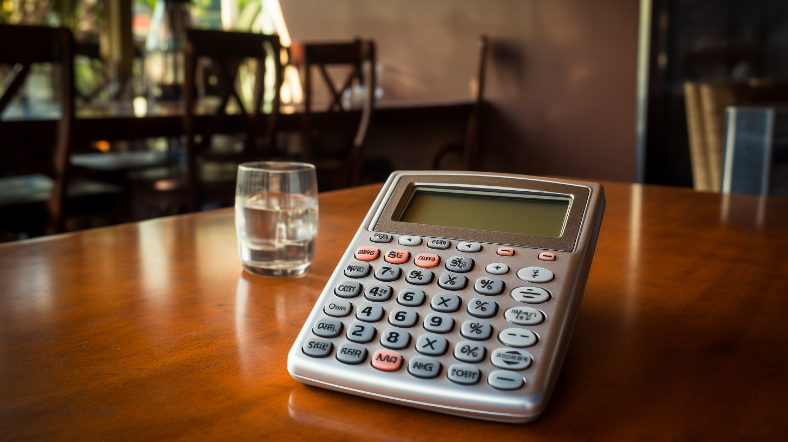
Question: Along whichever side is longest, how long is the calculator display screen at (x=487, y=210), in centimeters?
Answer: ~8.3 centimetres

